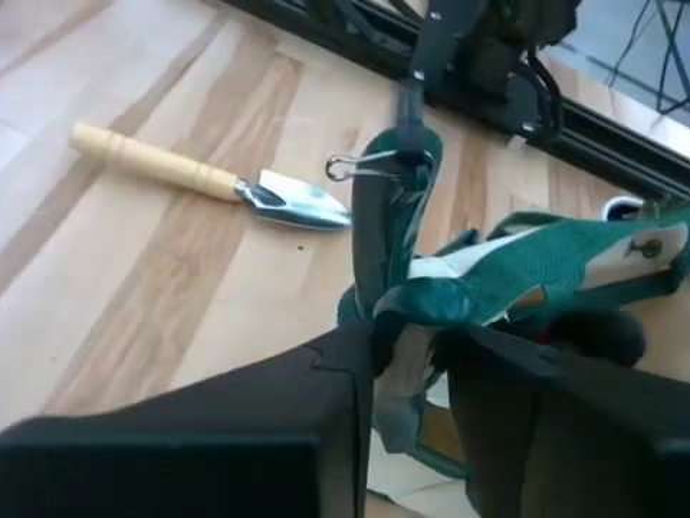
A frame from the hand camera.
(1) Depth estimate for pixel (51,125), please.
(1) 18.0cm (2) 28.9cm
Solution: 2
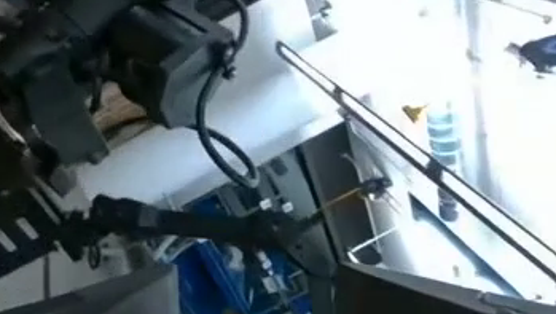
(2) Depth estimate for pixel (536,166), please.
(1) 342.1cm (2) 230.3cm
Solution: 1
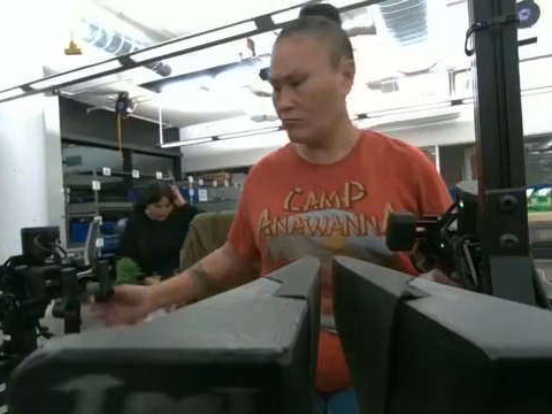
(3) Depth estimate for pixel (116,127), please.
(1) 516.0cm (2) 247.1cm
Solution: 1
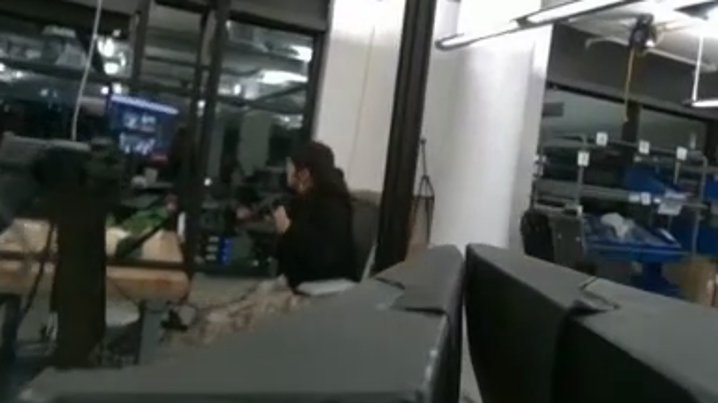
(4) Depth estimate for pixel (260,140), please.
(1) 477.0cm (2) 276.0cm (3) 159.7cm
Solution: 1
